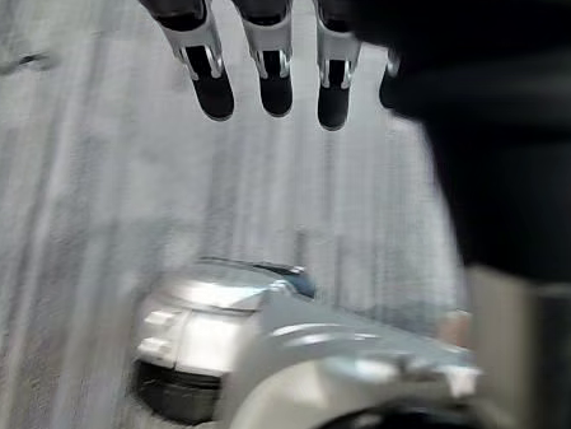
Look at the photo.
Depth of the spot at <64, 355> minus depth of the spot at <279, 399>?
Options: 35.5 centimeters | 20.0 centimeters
35.5 centimeters
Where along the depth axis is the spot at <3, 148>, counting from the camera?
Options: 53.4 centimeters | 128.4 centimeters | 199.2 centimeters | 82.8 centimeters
53.4 centimeters
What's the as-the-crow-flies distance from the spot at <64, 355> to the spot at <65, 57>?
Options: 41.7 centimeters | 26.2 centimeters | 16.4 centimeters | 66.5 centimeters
41.7 centimeters
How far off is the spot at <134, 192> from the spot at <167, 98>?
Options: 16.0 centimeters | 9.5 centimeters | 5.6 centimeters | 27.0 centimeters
16.0 centimeters
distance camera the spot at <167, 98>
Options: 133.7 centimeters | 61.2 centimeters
61.2 centimeters
